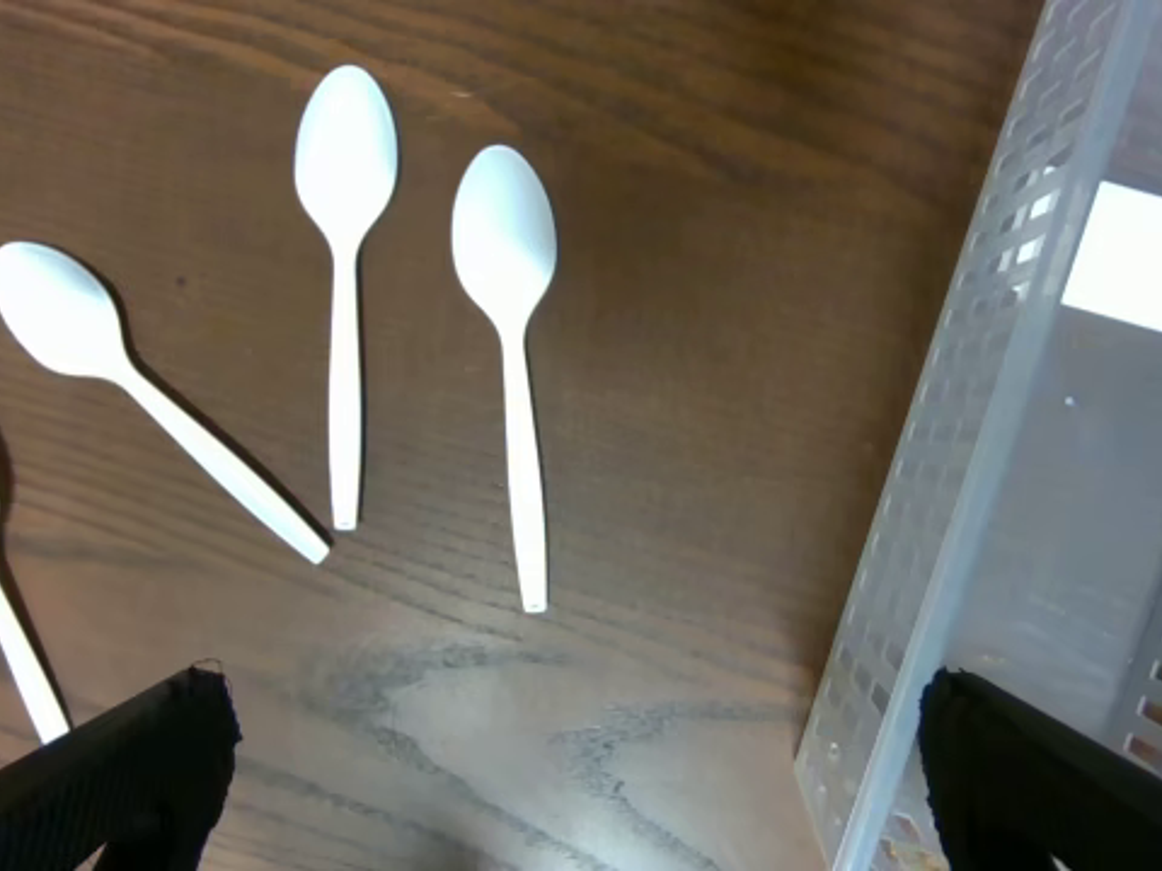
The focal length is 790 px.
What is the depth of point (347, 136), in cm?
28.2
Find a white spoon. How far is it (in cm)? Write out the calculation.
Location: (344, 158)
Edge pixels: (346, 66), (346, 528)
Size in the image = 528 - 66 = 462 px
Actual size ≈ 16.8 cm
Distance = focal length · actual size / size in the image = 790 · 16.8 / 462 = 28.7 cm
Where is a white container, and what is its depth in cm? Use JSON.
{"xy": [1097, 567], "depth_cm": 28.0}
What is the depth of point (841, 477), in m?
0.283
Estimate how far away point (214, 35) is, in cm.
28.5
